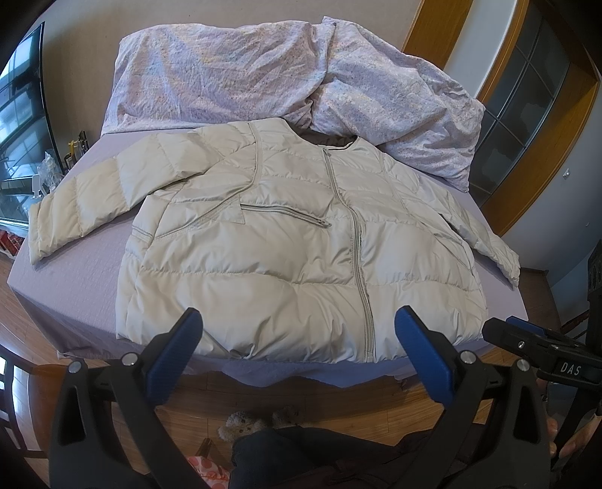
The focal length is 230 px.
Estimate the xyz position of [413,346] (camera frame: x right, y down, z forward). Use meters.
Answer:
(0.051, 0.046, 0.086)

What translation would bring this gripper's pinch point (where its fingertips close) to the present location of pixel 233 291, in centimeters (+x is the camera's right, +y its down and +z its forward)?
(-6.2, 1.0, 7.7)

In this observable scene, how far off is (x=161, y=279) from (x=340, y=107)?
0.527 meters

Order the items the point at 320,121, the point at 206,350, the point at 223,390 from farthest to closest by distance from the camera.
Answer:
the point at 223,390, the point at 320,121, the point at 206,350

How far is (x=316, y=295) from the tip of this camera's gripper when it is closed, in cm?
11.1

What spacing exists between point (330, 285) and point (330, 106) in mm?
447

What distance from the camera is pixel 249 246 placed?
242mm

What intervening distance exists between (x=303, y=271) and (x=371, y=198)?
8.10 inches

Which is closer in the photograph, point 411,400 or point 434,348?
point 434,348

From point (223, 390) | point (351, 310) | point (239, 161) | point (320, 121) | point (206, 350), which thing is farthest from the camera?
point (223, 390)

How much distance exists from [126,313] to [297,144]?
17.30 inches

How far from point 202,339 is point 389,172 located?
511 mm

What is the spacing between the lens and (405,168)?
529mm

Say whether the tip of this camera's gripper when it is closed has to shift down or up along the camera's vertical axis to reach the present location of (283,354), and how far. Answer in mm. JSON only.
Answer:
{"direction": "down", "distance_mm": 64}

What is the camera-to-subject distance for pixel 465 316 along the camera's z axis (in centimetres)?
25.3

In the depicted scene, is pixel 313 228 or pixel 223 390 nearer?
pixel 313 228

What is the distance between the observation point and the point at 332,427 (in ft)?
2.372

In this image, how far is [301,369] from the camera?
0.752ft

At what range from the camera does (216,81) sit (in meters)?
0.411

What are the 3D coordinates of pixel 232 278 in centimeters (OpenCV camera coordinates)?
(-6.6, 3.4, 21.9)

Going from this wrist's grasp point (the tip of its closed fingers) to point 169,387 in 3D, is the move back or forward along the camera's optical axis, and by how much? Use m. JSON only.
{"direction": "back", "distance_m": 0.066}

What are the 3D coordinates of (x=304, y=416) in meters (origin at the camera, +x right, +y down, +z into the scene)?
(0.022, 0.697, 0.735)

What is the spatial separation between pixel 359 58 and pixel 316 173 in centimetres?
34.7

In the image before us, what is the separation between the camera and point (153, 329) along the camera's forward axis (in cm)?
16.3

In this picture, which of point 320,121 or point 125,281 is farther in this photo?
point 320,121

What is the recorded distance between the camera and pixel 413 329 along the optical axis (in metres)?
0.089

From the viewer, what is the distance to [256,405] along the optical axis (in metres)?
0.731
